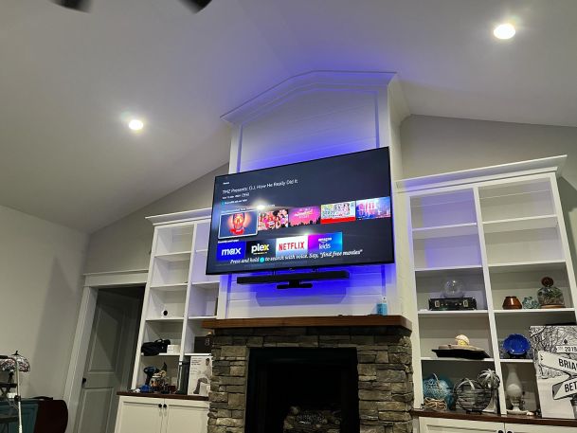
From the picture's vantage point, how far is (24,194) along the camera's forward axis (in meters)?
4.86

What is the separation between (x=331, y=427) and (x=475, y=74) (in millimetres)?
3039

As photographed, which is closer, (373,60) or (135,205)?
(373,60)

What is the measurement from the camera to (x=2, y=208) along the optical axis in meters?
4.93

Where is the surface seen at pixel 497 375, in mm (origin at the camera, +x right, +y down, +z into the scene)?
(1519, 1155, 3154)

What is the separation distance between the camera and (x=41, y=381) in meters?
5.01

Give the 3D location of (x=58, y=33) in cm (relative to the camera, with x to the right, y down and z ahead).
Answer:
(-178, -142, 337)

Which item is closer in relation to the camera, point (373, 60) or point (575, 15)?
point (575, 15)

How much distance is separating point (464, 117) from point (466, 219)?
986 millimetres

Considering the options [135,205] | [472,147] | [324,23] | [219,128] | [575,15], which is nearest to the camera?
[575,15]

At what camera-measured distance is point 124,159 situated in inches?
187

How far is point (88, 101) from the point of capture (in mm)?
3984

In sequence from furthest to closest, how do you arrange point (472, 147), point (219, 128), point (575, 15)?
point (219, 128), point (472, 147), point (575, 15)

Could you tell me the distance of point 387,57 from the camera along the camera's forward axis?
3.61 m

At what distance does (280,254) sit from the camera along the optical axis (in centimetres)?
376

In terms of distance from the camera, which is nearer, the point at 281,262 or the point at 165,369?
the point at 281,262

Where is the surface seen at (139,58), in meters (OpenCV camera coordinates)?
(-1.26, -1.34, 3.68)

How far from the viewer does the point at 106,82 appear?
384 cm

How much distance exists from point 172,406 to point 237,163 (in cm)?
241

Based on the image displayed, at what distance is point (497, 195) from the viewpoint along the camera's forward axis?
377cm

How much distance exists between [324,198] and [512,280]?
5.49 feet

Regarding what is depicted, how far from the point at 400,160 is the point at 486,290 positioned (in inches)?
57.0

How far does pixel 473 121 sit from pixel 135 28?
3046 mm
